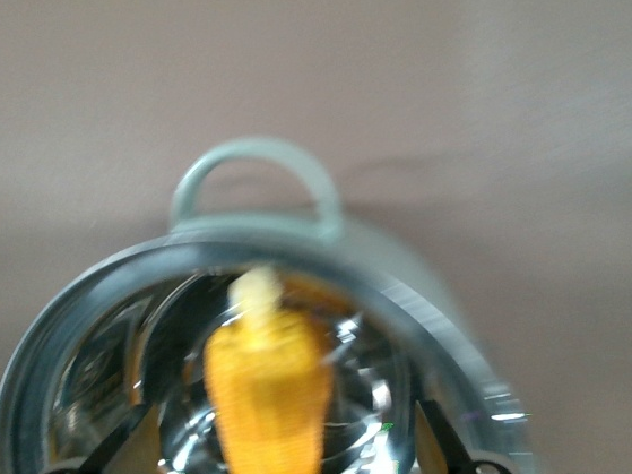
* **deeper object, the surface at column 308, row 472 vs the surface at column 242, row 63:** The surface at column 242, row 63
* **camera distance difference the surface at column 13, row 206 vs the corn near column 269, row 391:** 14.3 cm
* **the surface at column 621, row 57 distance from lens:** 26.2 cm
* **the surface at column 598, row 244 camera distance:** 27.7 cm
